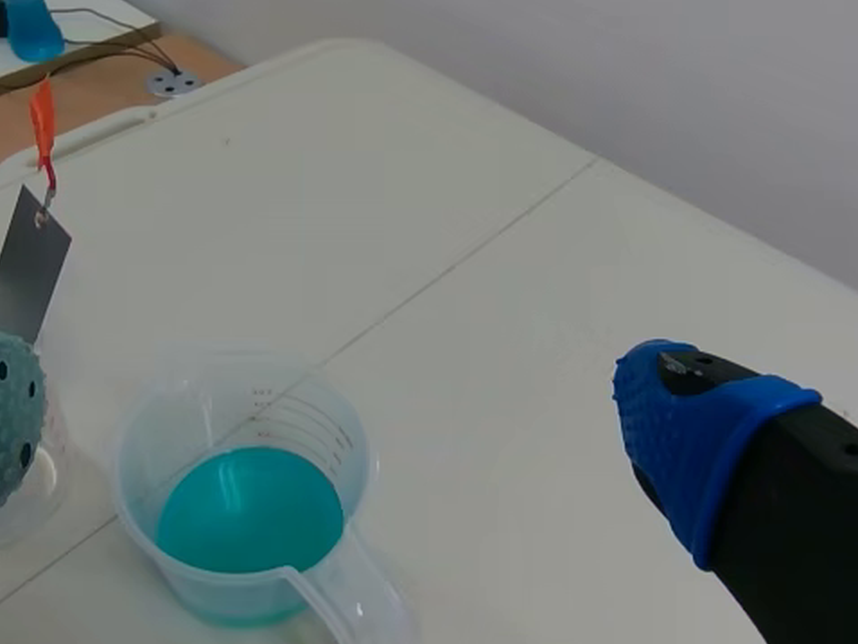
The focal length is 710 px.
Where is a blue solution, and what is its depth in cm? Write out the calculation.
Position in the image: (35, 36)
Edge pixels: (7, 35), (49, 15)
Size in pixels = √((49 - 7)² + (35 - 15)²) = 47 px
Physical size ≈ 6.3 cm
Distance = focal length · physical size / size in pixels = 710 · 6.3 / 47 = 95.2 cm
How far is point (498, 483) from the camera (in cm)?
35.6
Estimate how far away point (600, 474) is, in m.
0.364
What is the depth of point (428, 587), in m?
0.318
